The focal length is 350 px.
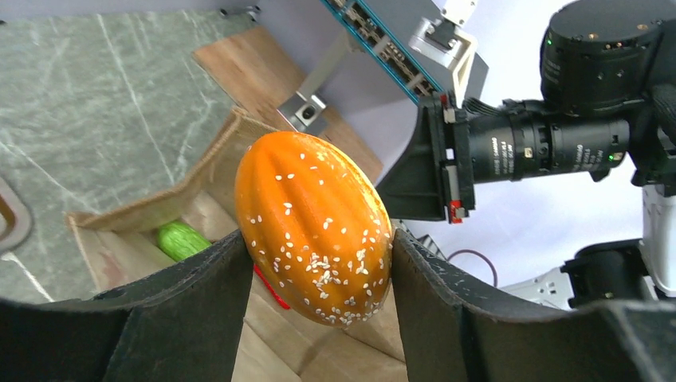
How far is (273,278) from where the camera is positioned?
4.77 inches

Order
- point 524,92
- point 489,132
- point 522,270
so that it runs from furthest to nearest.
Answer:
point 522,270 → point 524,92 → point 489,132

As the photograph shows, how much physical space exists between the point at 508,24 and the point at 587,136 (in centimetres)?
49.0

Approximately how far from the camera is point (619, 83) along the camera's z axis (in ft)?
0.671

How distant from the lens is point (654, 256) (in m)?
0.349

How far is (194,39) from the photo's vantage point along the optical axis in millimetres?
653

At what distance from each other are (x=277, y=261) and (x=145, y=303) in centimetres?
5.2

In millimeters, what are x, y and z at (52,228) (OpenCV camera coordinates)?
(-330, 41, 394)

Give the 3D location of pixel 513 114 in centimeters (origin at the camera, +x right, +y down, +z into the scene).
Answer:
(13.3, -5.9, 25.7)

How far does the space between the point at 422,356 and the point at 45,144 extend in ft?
1.704

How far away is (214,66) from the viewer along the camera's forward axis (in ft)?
2.131

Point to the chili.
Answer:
(271, 290)

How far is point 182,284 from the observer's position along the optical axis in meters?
0.084

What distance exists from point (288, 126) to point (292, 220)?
2.010ft

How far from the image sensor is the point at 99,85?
19.61 inches

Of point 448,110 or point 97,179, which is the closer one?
point 448,110

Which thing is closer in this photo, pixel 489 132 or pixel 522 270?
pixel 489 132

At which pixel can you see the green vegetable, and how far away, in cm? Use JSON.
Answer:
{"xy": [182, 239], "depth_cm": 42.8}

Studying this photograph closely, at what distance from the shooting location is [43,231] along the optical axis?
1.268 ft
